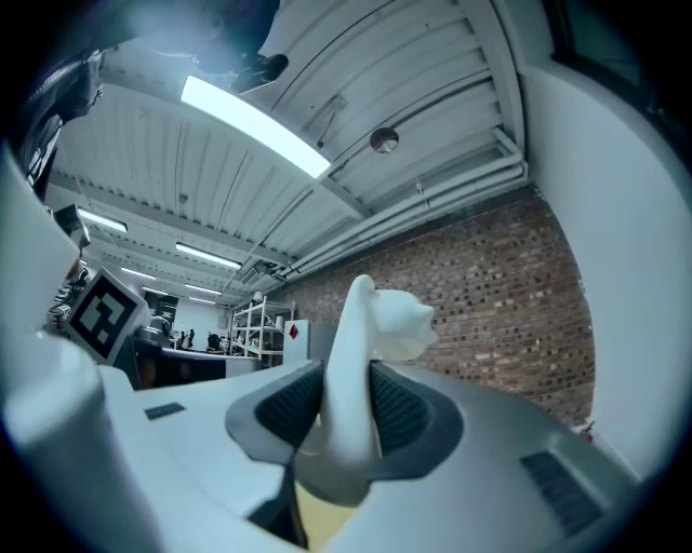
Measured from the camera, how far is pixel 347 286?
7.428ft

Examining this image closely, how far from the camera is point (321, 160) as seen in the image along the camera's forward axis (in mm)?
1025

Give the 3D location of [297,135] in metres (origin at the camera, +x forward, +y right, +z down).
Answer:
(0.844, -0.326, -0.955)

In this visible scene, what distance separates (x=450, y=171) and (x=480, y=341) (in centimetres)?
167.9

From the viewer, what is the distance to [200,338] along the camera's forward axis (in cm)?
377.4

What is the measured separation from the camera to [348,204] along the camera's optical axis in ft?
5.515

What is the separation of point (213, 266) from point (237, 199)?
8.324ft

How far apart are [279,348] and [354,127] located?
3550 mm

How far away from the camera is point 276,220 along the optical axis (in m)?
2.095

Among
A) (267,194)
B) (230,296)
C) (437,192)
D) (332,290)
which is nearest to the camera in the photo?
(437,192)

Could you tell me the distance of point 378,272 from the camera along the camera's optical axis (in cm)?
196.4

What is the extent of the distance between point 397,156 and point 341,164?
21.46 inches

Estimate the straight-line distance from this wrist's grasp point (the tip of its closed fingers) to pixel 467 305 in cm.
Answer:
154.7

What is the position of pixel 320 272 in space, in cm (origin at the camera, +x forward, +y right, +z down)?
(278.4, -46.0, -12.0)

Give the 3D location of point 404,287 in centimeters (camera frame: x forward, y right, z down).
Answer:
(168.1, 61.7, 8.8)

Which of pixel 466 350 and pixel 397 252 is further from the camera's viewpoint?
pixel 397 252

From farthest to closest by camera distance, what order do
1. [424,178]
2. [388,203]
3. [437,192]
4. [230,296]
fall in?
[230,296] > [388,203] > [424,178] > [437,192]

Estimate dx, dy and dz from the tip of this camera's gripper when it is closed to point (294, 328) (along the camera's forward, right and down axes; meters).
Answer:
(1.716, -0.611, 0.527)

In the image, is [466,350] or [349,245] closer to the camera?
[466,350]

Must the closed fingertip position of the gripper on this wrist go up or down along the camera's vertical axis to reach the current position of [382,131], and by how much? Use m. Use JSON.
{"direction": "up", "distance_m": 0.975}

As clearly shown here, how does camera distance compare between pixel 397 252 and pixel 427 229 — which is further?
pixel 397 252

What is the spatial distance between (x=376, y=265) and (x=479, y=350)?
1.417 metres

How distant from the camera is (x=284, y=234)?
2.458 m

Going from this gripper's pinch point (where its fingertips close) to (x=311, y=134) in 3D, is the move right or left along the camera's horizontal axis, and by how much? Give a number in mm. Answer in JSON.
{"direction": "left", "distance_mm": 287}

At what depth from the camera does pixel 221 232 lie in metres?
2.194

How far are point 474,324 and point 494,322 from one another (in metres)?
0.173

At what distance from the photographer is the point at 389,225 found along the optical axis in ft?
5.518
